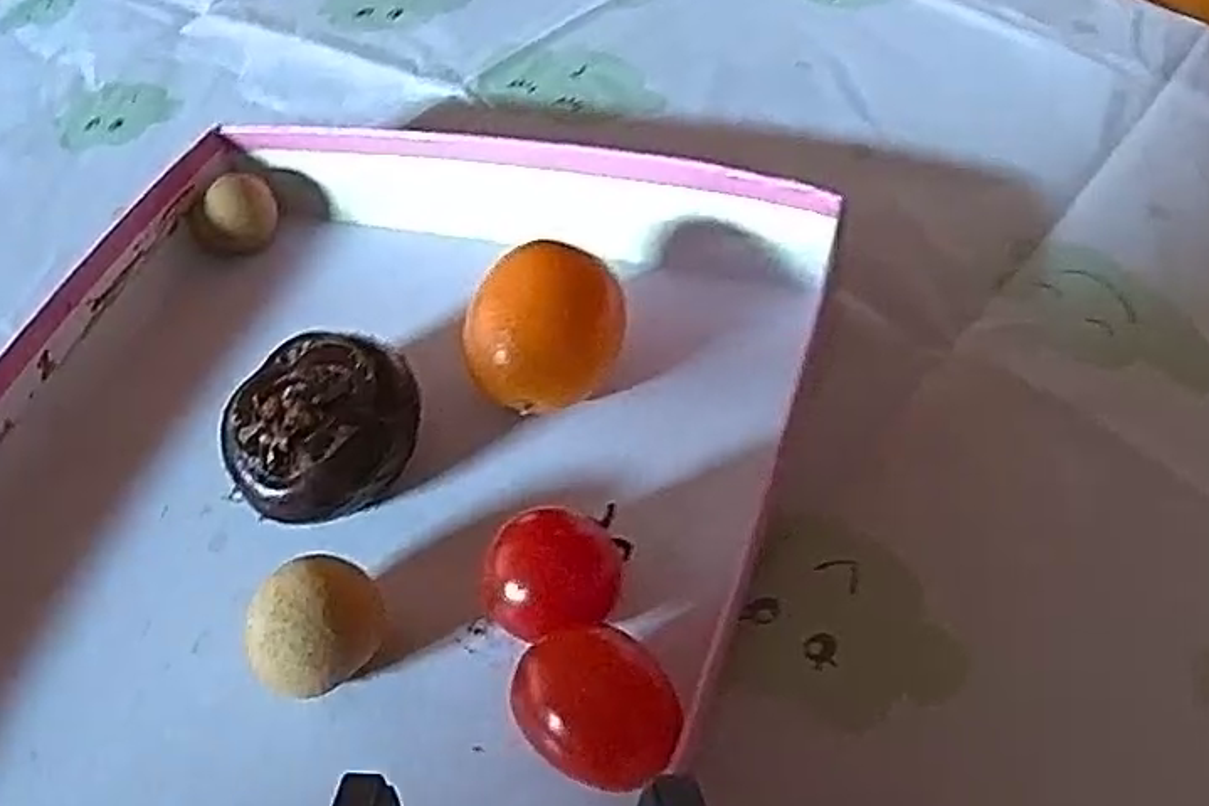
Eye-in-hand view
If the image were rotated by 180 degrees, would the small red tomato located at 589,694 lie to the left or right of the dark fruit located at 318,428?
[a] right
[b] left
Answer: b
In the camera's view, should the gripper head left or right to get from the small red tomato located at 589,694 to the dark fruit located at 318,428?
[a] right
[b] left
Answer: b
